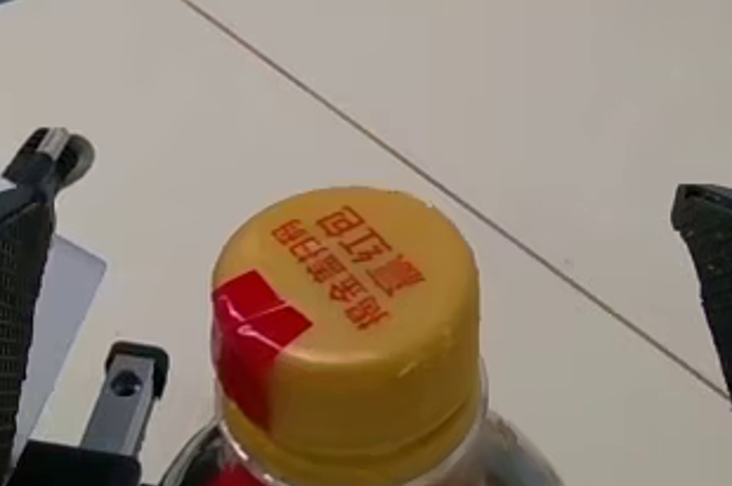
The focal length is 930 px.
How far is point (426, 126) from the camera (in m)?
0.43
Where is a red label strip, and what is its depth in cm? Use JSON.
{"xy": [258, 322], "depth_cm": 8.7}
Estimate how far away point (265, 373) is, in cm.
8.5
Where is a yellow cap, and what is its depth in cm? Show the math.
Position in the image: (345, 291)
Edges: (213, 345), (477, 338)
Size in pixels = sqrt((477 - 213)**2 + (345 - 338)**2) = 264 px
True size ~ 2.6 cm
Depth = focal length * true size / size in pixels = 930 * 2.6 / 264 = 9.2 cm
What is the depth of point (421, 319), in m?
0.09
